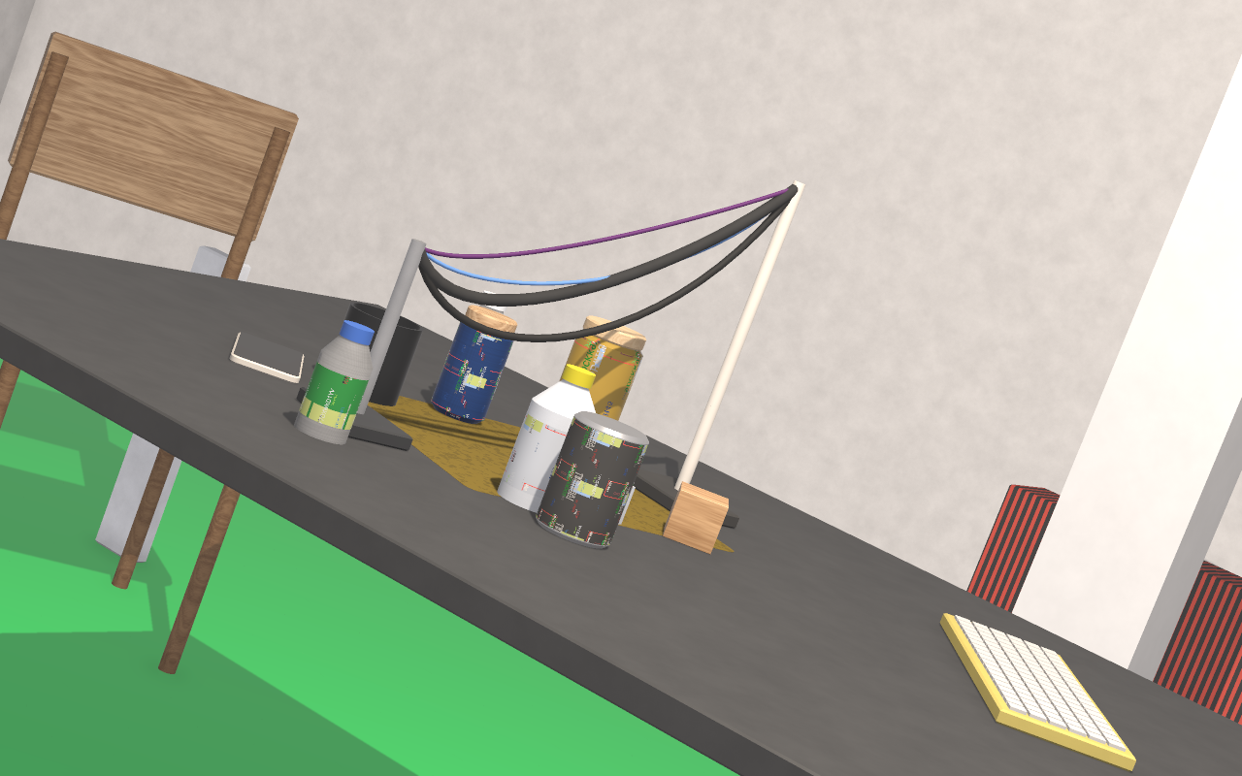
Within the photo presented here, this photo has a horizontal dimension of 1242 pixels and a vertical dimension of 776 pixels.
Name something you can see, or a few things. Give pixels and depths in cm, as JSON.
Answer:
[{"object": "cube", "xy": [696, 517], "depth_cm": 238.5}, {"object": "bottle", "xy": [337, 385], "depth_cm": 222.4}]

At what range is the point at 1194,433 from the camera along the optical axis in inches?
139.43

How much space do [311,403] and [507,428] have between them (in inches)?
18.07

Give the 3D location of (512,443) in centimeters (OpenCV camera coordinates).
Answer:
(-11.6, 6.0, 257.8)

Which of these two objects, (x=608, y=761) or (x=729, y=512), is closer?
(x=729, y=512)

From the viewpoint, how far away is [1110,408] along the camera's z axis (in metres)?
3.612

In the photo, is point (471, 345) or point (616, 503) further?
point (471, 345)

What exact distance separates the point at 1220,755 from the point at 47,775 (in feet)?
5.101

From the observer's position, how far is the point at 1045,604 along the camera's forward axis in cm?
364.2

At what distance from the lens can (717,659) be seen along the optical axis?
1974 millimetres

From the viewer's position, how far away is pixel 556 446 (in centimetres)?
226.2

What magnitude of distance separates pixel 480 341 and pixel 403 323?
0.278 feet

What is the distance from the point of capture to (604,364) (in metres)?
2.577

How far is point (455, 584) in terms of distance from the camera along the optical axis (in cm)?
192.2

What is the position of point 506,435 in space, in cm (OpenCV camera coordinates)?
(-12.4, 5.1, 261.6)

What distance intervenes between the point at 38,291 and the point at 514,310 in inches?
152.76

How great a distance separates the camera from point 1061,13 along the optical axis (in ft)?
19.036

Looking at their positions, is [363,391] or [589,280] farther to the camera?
[589,280]
